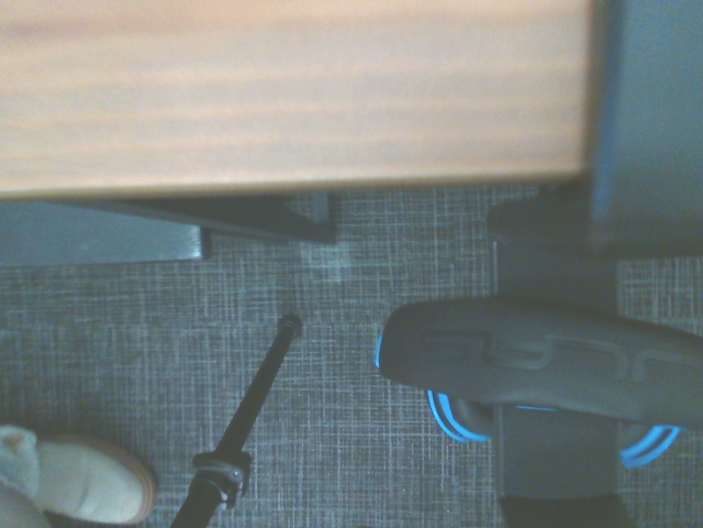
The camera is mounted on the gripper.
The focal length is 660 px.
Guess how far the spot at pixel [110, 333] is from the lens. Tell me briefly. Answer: 91 cm from the camera.
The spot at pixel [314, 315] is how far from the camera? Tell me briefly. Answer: Approximately 89 cm.
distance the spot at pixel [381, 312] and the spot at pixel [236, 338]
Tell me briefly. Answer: I'd say 20 cm.
